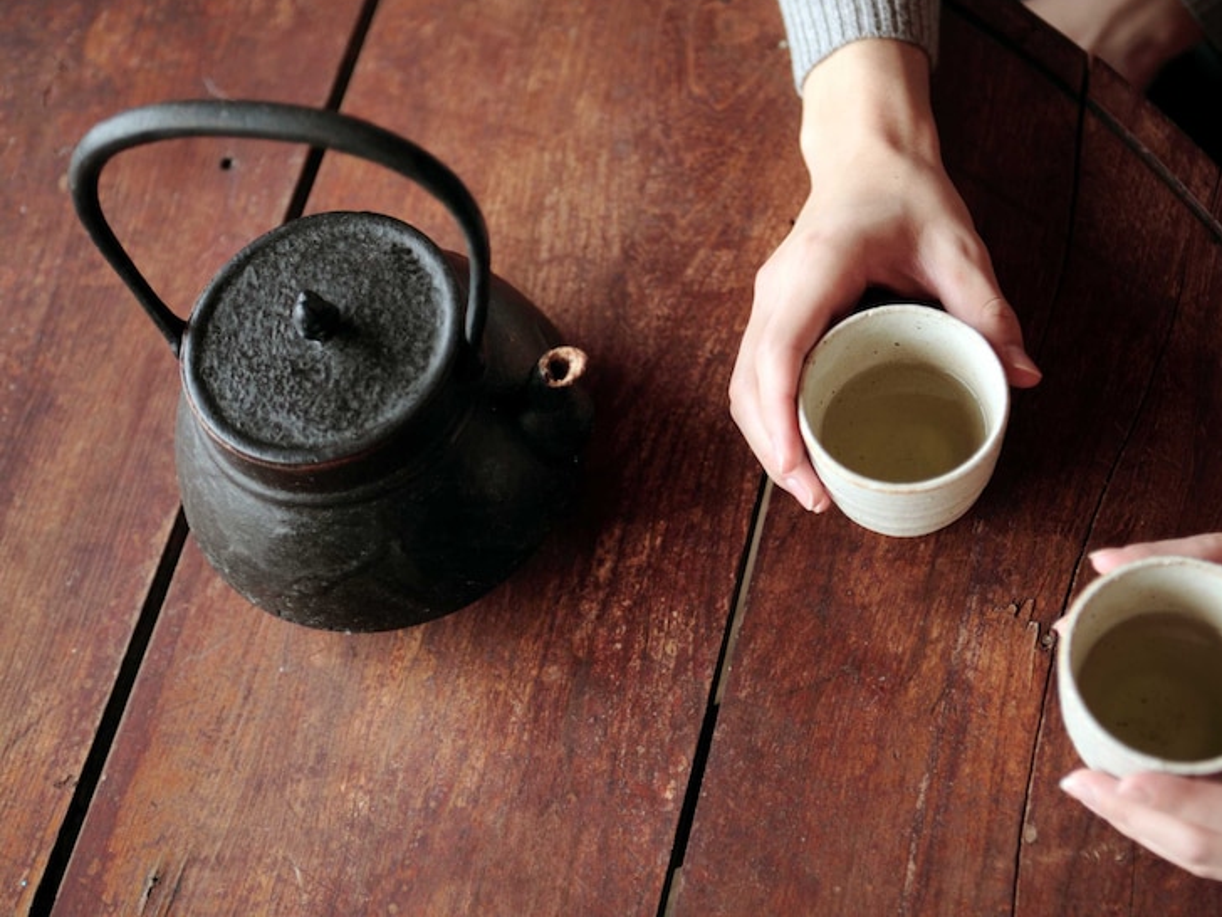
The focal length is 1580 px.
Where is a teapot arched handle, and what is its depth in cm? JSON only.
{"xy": [269, 130], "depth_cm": 46.6}
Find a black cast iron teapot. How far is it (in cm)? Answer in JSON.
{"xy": [353, 393], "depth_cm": 51.2}
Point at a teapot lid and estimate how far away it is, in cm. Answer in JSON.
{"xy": [323, 338], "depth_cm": 51.3}
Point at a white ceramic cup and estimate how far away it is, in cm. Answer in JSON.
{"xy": [1192, 603], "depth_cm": 50.2}
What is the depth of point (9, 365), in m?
0.669
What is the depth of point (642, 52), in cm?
70.9
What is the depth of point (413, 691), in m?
0.594
